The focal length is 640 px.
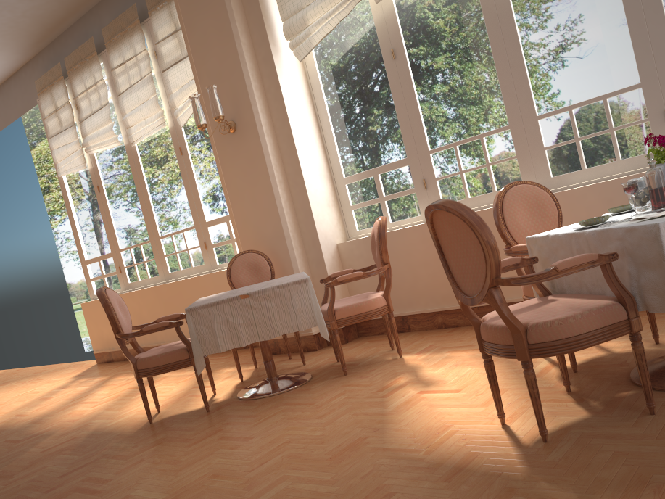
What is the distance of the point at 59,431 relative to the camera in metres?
4.55

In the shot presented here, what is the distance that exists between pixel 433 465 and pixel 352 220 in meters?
3.21

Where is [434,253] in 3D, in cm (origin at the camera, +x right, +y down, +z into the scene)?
(75, 3, 476)

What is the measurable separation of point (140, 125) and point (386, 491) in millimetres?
5575

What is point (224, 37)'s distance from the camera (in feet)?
17.1

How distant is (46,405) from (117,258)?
2.26 meters

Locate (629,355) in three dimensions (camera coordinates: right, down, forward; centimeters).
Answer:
(140, 50, 306)

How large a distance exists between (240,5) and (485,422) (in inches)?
156

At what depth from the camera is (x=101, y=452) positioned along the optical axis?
3665 mm

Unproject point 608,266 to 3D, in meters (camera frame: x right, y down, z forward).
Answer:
(0.96, 0.06, 2.27)

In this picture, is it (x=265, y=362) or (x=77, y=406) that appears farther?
(x=77, y=406)

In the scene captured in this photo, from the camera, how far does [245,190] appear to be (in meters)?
5.37

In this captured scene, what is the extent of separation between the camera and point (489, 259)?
2213 mm

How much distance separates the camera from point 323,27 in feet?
16.2

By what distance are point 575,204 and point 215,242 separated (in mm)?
3649

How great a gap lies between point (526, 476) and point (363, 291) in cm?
321

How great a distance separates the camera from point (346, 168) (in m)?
5.32

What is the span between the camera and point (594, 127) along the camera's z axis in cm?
407

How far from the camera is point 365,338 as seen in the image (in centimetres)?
522

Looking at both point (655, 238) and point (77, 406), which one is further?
point (77, 406)

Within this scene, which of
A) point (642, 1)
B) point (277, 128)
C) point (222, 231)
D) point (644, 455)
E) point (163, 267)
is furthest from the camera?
point (163, 267)

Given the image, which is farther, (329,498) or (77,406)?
(77,406)

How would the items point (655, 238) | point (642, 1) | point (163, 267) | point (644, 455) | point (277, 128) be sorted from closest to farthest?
point (644, 455) → point (655, 238) → point (642, 1) → point (277, 128) → point (163, 267)
